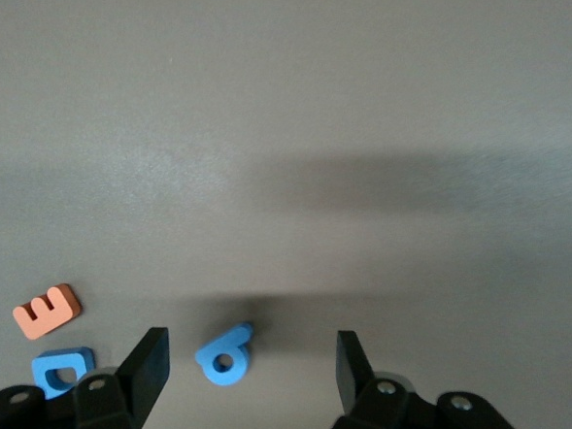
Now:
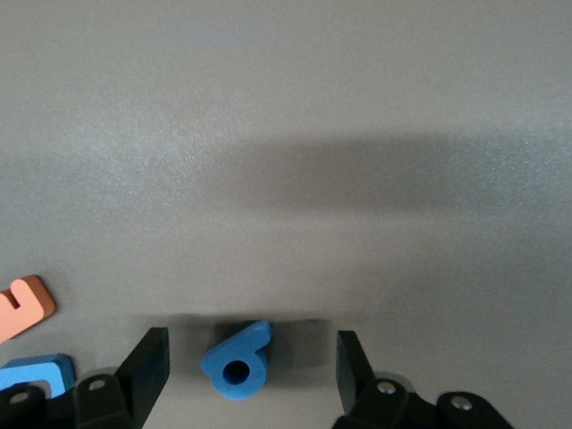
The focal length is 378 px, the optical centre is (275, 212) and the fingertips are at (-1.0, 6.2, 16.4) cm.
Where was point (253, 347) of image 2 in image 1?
[236, 343]
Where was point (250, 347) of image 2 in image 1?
[233, 343]
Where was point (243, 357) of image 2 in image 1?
[228, 351]
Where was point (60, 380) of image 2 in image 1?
[84, 368]
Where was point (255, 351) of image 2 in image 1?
[238, 346]
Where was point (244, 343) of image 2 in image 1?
[229, 339]
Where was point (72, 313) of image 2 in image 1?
[94, 314]
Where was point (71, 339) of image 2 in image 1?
[92, 335]
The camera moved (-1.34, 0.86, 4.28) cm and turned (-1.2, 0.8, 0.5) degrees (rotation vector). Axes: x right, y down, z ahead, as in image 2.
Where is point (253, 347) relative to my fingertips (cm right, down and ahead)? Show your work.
In image 1: (236, 343)
Lens distortion: small
With the camera's turn undone = (236, 343) rotated by (1.2, -0.8, -0.5) degrees = (232, 335)
Parallax in x = 232 - 253 = -21 px
Pixels from centre = 232 - 275 = -43 px
Depth = (focal length * move right - pixels from centre * move ahead) / parallax = (378 * (-1.34) - (-43) * 4.28) / (-21) = (-506.52 - (-184.04)) / (-21) = -322.48 / (-21) = 15.4 cm
Right of the camera = (x - centre x) * depth / focal length = (253 - 275) * 15.4 / 378 = -0.9 cm
Down from the camera = (y - centre y) * depth / focal length = (347 - 212) * 15.4 / 378 = 5.5 cm
Offset = (right, down, depth) - fingertips = (-0.9, 5.5, 15.4) - (-1.0, 6.2, 16.4) = (0.1, -0.7, -1.0) cm
Would closing now pinch that exact spot? yes
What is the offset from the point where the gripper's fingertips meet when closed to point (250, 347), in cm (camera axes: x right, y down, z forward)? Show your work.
In image 1: (233, 343)
Lens distortion: small
With the camera's turn undone = (233, 343) rotated by (1.2, -0.8, -0.5) degrees = (229, 335)
Parallax in x = 229 - 250 = -21 px
Pixels from centre = 229 - 275 = -46 px
Depth = (focal length * move right - pixels from centre * move ahead) / parallax = (378 * (-1.34) - (-46) * 4.28) / (-21) = (-506.52 - (-196.88)) / (-21) = -309.64 / (-21) = 14.7 cm
Right of the camera = (x - centre x) * depth / focal length = (250 - 275) * 14.7 / 378 = -1.0 cm
Down from the camera = (y - centre y) * depth / focal length = (347 - 212) * 14.7 / 378 = 5.2 cm
Offset = (right, down, depth) - fingertips = (-1.0, 5.2, 14.7) - (-1.0, 6.2, 16.4) = (0.0, -1.0, -1.7) cm
Would closing now pinch that exact spot? maybe
